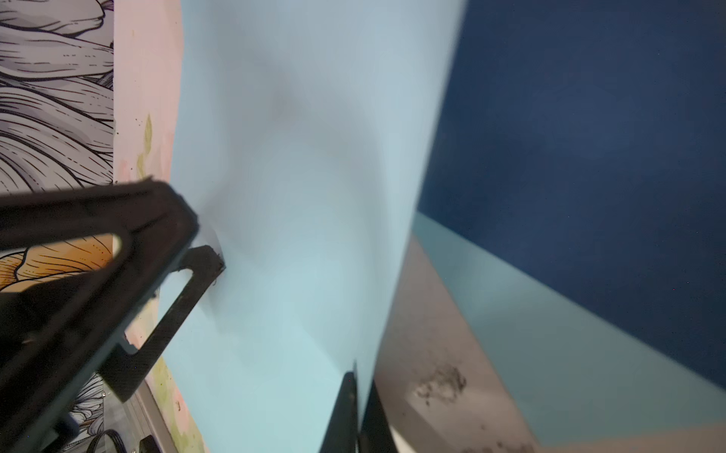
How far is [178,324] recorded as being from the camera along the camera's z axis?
0.432 feet

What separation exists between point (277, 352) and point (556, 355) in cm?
10.3

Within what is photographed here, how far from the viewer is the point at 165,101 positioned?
176 mm

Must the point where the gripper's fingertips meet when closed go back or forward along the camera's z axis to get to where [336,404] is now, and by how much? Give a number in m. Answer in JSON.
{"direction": "back", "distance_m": 0.018}

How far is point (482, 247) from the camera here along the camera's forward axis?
64 millimetres

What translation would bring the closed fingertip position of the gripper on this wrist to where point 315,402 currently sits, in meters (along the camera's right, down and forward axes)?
(-0.018, 0.014, 0.011)

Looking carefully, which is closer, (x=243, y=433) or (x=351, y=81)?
(x=351, y=81)

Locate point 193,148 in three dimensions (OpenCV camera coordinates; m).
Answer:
(-0.096, -0.049, 0.149)

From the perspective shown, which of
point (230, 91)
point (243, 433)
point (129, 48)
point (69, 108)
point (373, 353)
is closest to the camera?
point (373, 353)

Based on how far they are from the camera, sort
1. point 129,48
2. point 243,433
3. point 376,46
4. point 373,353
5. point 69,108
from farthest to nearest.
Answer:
point 69,108 > point 129,48 > point 243,433 > point 373,353 > point 376,46

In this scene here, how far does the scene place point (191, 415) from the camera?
20.5 cm

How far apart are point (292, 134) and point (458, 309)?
0.239 ft

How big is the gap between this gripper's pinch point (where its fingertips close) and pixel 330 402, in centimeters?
1.7

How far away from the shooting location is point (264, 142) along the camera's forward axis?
0.319 ft

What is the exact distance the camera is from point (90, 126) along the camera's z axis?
0.296 meters

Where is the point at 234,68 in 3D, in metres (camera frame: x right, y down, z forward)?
(-0.050, -0.065, 0.105)

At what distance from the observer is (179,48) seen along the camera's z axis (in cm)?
15.0

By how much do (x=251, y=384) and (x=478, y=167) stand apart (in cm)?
14.0

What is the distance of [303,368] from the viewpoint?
0.107m

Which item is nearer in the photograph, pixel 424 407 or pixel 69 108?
pixel 424 407

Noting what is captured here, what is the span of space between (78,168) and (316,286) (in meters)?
0.389

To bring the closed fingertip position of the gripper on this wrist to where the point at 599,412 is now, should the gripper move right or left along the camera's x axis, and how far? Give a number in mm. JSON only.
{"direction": "right", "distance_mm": 52}

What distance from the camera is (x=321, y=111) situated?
7.6 centimetres

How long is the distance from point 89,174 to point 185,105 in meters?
0.273

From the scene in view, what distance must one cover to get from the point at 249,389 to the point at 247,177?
10.3 centimetres

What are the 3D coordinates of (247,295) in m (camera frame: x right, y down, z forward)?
(-0.054, 0.027, 0.125)

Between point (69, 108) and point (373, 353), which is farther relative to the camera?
point (69, 108)
